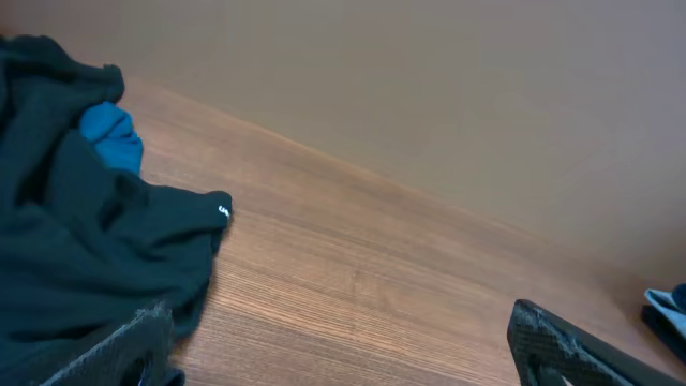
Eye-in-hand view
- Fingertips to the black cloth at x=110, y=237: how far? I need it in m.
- 0.252 m
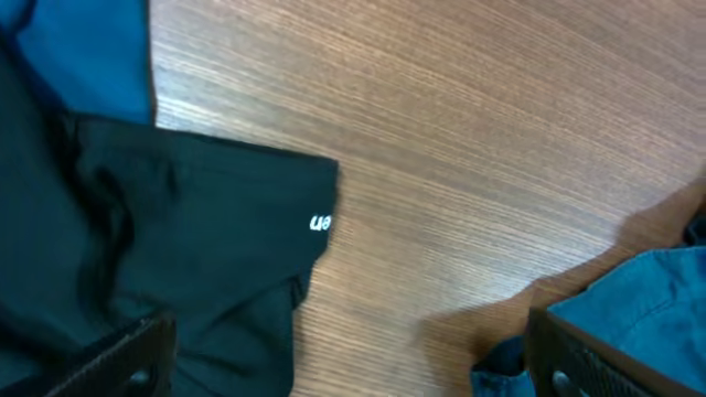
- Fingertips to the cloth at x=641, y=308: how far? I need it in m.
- 0.247 m
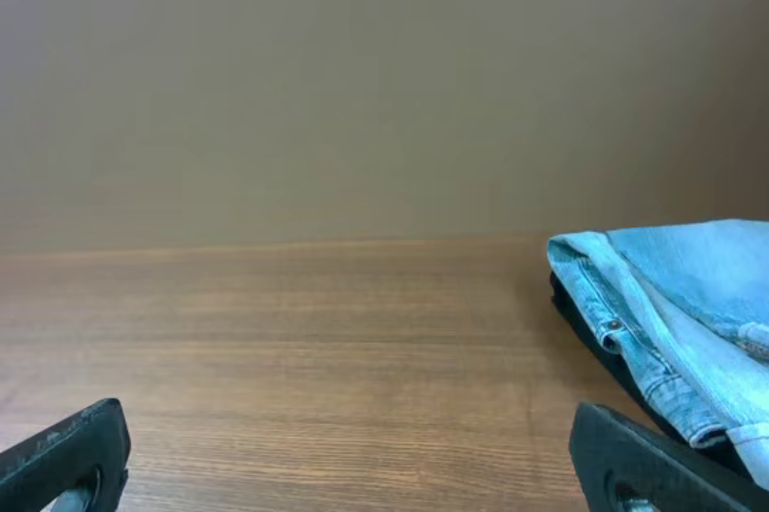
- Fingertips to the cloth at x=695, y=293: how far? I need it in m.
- 0.341 m
